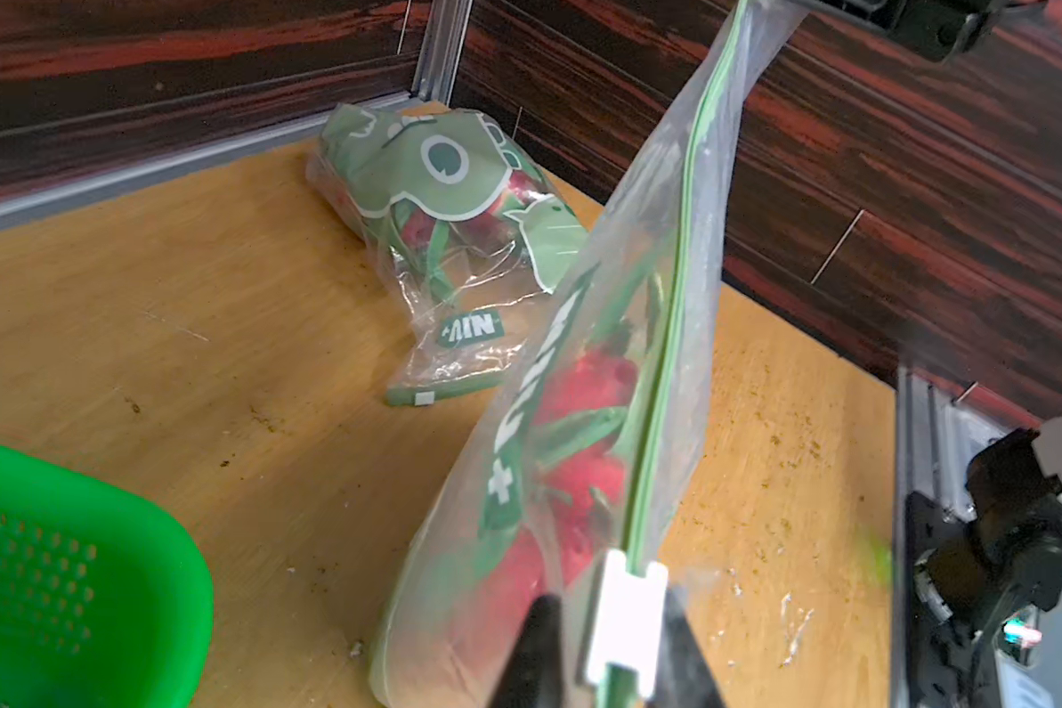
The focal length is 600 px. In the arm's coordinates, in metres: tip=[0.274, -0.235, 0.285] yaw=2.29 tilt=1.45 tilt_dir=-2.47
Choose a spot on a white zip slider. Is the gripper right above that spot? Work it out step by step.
White zip slider: pixel (628, 607)
Where the gripper would land: (593, 618)
Offset right in the image ≈ 0.002 m
Offset up in the image ≈ -0.004 m
Image right, in the arm's axes = (cos(yaw), sin(yaw)) = (cos(2.29), sin(2.29)) = (-0.659, 0.752)
Image up, in the arm's axes = (-sin(yaw), cos(yaw)) = (-0.752, -0.659)
Move = offset right × image right + offset up × image up = 0.002 × (-0.659, 0.752) + (-0.004) × (-0.752, -0.659) = (0.002, 0.004) m
New position = tip + move = (0.274, -0.235) + (0.002, 0.004) = (0.276, -0.231) m
Distance to move = √(0.002² + 0.004²) = 0.004 m
Lined up (within 0.02 m)? 0.004 < 0.02, so yes
